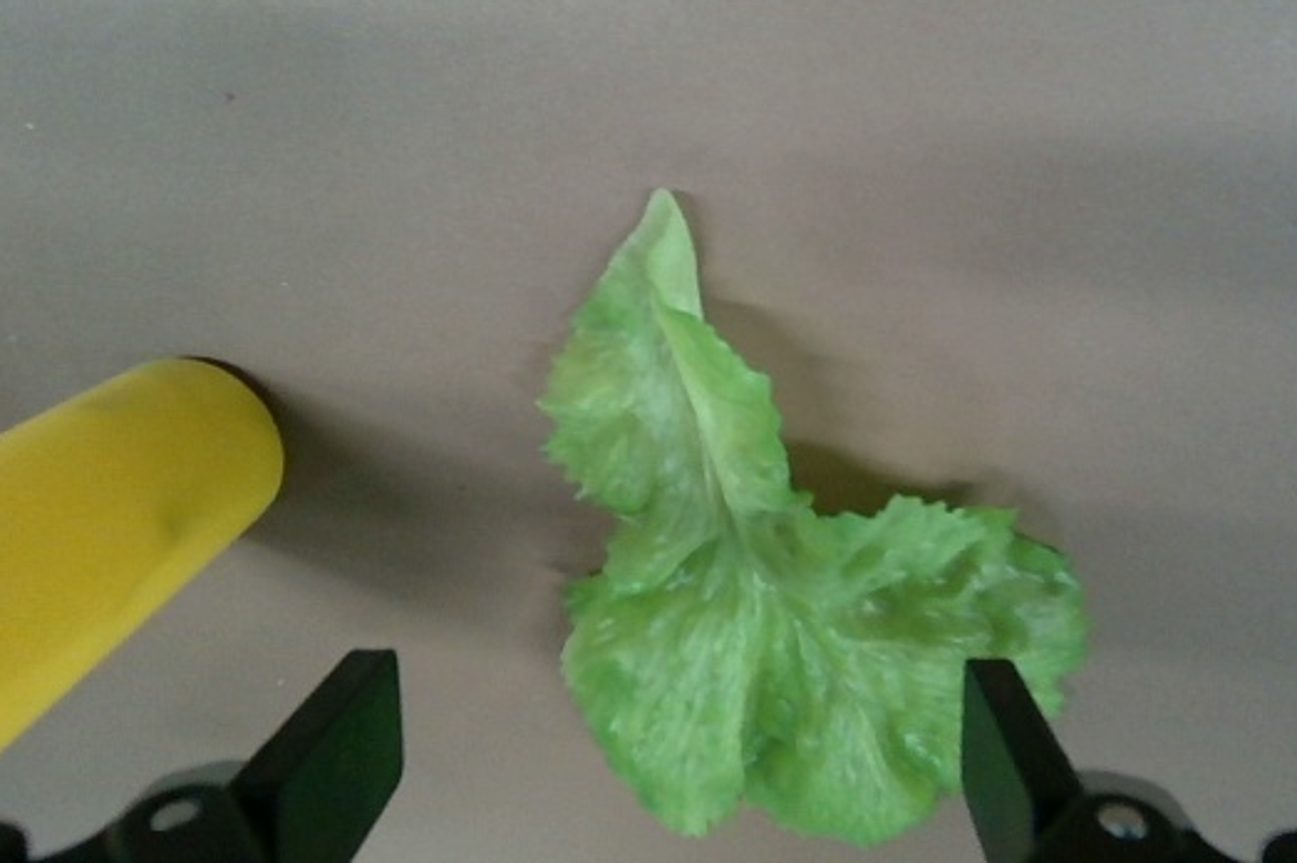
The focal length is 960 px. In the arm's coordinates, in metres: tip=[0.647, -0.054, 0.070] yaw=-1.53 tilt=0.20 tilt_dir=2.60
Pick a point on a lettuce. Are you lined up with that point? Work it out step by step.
Lettuce: pixel (765, 653)
Going straight down, the gripper lands at: (730, 521)
Error right in the image ≈ 0.008 m
Error up in the image ≈ -0.036 m
Image right, in the arm's axes = (cos(yaw), sin(yaw)) = (cos(-1.53), sin(-1.53)) = (0.041, -0.999)
Image up, in the arm's axes = (-sin(yaw), cos(yaw)) = (0.999, 0.041)
Move = error right · image right + error up · image up = 0.008 · (0.041, -0.999) + (-0.036) · (0.999, 0.041) = (-0.036, -0.009) m
New position = tip + move = (0.647, -0.054) + (-0.036, -0.009) = (0.611, -0.063) m
Distance to move = √((-0.036)² + (-0.009)²) = 0.037 m
Lined up (within 0.02 m)? 0.037 ≥ 0.02, so no
